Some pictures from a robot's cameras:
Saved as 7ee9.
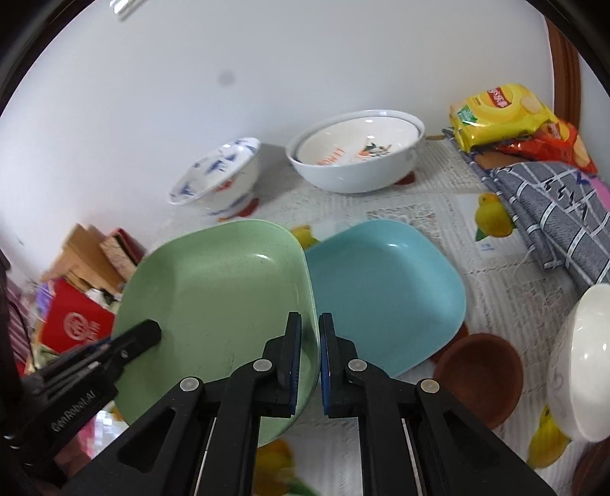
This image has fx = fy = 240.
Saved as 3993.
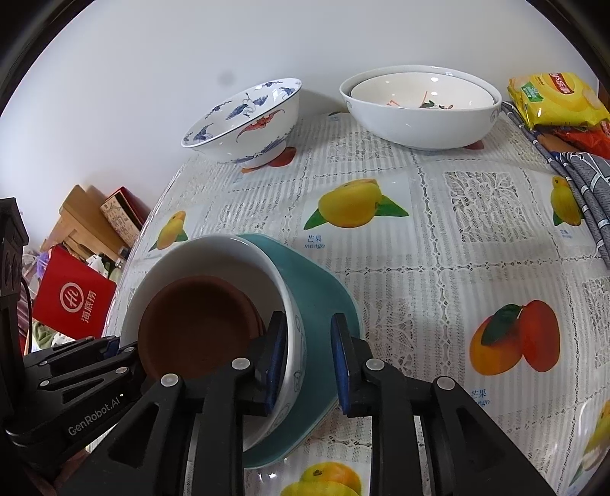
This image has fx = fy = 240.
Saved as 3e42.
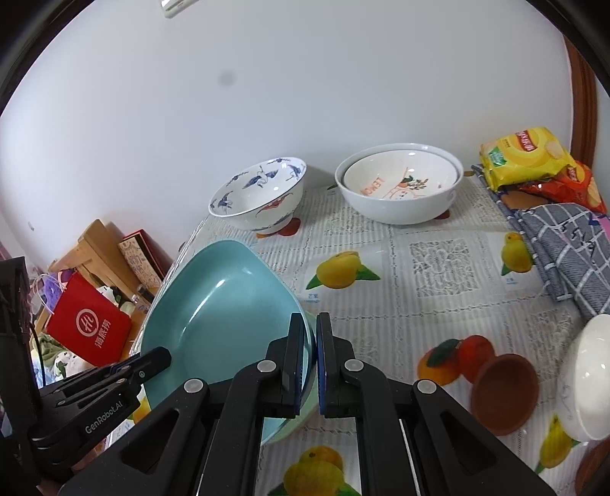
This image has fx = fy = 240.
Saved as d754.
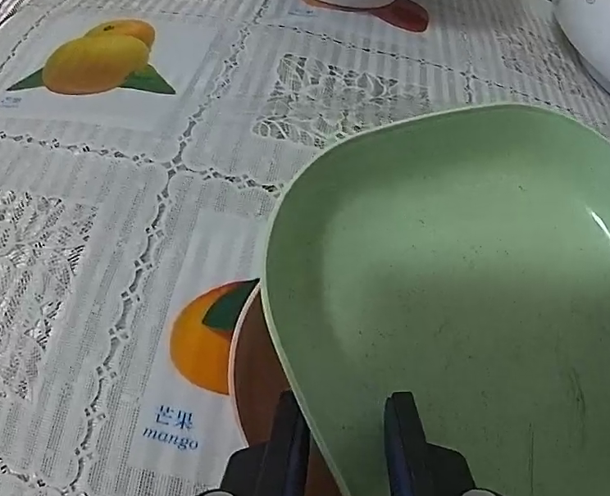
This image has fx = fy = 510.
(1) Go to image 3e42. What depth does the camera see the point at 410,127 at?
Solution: 35.4 cm
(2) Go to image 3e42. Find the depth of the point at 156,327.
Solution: 16.7 cm
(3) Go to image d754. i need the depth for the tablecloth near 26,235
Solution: 16.7 cm
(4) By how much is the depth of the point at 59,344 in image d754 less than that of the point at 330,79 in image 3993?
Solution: 14.2 cm
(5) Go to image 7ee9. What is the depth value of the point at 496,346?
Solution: 11.8 cm
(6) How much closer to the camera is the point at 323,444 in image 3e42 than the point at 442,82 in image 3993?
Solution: 5.8 cm
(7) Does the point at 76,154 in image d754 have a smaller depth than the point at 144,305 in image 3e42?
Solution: yes
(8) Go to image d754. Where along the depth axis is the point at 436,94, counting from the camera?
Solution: 24.5 cm
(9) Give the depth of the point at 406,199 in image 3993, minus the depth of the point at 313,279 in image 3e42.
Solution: -10.3 cm
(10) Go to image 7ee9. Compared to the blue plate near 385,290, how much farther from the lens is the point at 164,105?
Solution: 12.7 cm
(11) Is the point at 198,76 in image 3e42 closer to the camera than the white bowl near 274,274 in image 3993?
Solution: no
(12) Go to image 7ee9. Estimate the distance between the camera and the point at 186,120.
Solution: 36.4 cm
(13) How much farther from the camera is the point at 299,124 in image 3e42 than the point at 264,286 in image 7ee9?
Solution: 23.6 cm
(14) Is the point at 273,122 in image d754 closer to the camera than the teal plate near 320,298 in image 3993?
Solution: no
